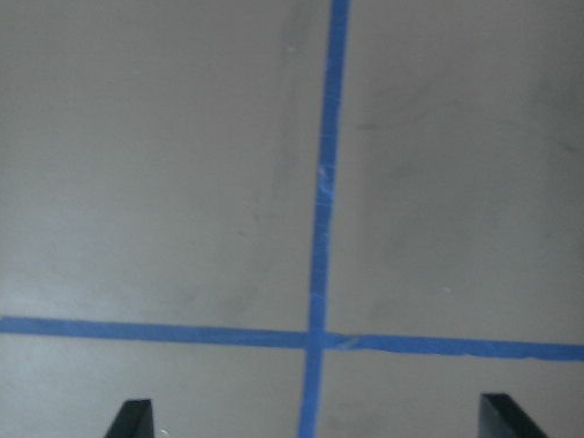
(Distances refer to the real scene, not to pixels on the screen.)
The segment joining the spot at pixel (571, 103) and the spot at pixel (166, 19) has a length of 8.7 in.
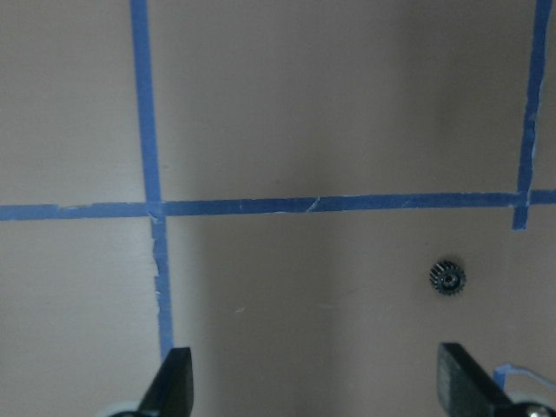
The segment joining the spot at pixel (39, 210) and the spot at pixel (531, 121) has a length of 12.8 in.
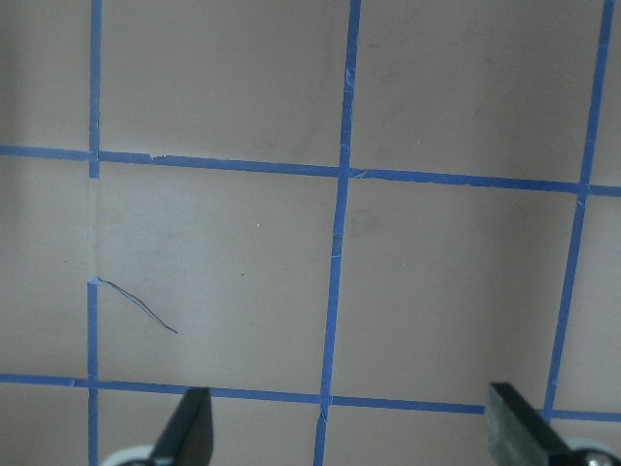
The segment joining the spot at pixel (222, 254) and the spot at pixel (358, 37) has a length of 9.8 in.
